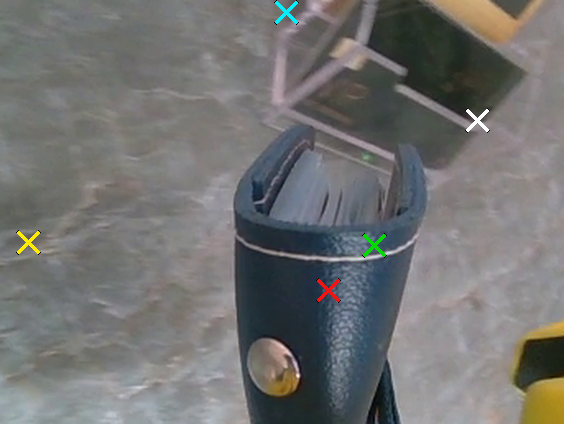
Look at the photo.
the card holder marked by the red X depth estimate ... 6.6 cm.
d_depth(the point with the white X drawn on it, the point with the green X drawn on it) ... 20.8 cm.
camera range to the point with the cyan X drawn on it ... 25.2 cm.
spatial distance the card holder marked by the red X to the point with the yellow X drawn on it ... 14.2 cm.
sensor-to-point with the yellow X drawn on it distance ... 18.5 cm.
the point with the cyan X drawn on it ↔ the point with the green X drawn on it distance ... 20.2 cm.
